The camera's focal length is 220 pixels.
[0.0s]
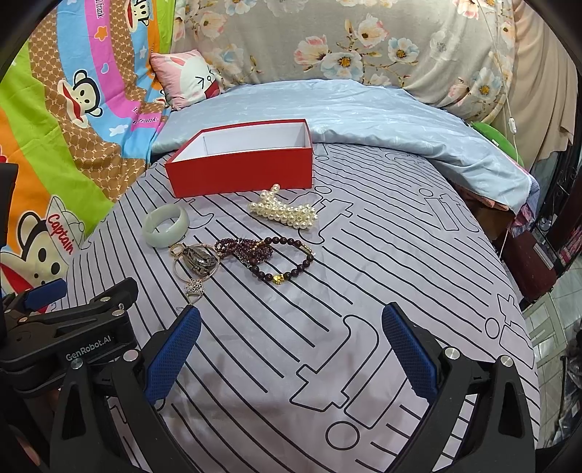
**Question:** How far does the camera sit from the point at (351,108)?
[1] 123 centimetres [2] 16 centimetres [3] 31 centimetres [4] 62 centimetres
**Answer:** 4

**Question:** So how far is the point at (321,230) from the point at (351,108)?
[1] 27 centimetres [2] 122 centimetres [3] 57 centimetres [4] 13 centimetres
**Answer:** 3

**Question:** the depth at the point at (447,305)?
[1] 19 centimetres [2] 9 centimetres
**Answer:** 1

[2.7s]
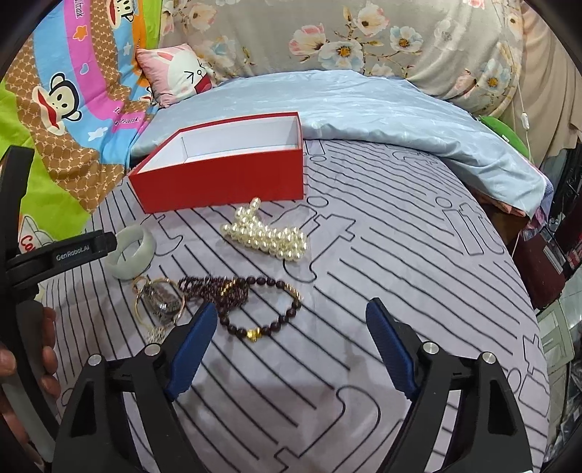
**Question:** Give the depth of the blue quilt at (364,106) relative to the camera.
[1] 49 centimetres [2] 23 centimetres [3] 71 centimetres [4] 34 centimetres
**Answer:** 1

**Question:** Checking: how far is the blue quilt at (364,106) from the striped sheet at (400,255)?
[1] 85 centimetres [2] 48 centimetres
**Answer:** 2

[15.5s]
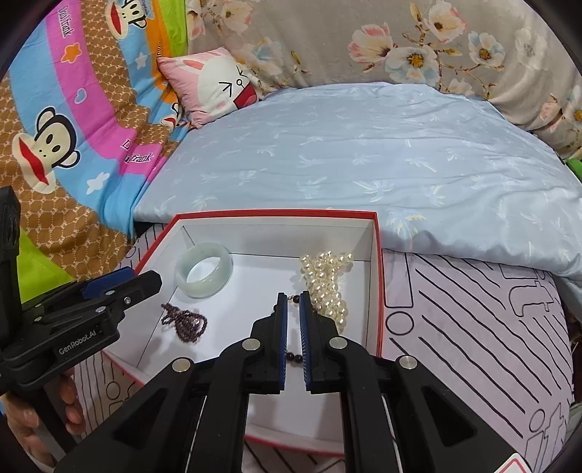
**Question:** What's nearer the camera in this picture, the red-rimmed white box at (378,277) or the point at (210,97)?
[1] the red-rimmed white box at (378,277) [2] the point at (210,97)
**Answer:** 1

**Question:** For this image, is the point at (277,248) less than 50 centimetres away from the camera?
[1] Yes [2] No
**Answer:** 1

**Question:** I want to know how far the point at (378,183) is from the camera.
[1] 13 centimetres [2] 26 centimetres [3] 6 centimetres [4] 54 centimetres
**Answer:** 2

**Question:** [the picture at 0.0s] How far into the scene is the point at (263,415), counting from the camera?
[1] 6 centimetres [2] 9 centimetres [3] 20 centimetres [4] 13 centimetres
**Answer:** 4

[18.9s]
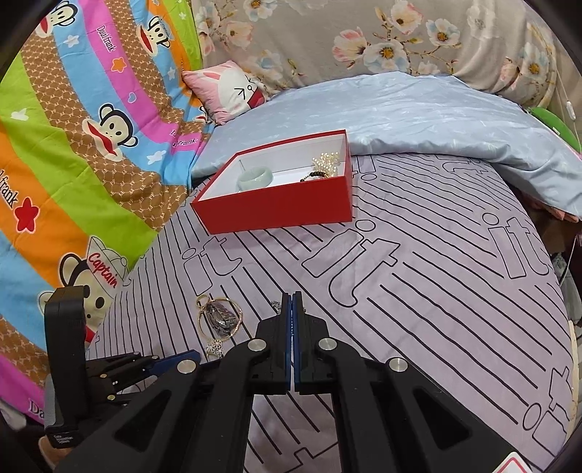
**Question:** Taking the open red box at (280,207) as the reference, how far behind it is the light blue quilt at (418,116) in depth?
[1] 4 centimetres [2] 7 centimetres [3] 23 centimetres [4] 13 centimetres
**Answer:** 4

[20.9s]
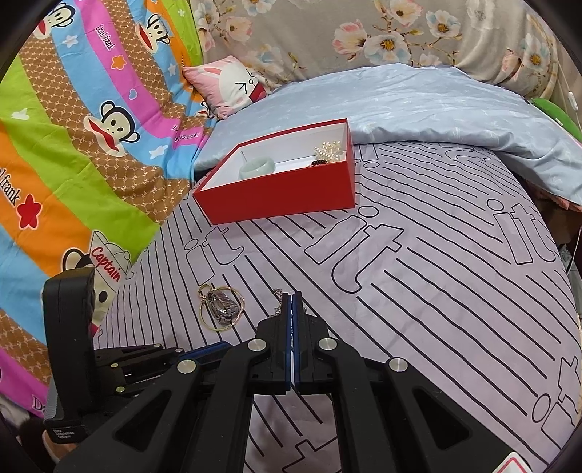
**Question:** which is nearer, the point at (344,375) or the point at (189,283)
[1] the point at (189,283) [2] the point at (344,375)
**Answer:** 2

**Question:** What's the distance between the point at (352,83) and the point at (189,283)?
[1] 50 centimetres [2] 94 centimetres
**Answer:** 2

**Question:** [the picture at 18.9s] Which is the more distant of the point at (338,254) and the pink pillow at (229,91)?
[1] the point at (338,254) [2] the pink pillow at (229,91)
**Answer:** 2

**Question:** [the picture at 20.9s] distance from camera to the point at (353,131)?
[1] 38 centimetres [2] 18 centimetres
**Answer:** 1

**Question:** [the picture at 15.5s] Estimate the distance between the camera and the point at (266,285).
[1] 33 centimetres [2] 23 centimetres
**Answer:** 2

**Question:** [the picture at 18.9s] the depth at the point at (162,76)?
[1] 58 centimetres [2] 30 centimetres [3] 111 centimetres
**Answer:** 1

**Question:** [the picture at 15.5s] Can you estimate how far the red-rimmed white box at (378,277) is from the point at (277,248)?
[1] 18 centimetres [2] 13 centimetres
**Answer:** 2

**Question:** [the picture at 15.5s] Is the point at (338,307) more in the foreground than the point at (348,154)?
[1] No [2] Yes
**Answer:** 2

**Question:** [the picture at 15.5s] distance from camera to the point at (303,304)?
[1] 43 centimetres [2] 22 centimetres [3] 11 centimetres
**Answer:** 3

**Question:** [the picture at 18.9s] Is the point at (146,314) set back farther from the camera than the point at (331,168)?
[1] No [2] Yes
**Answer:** 1

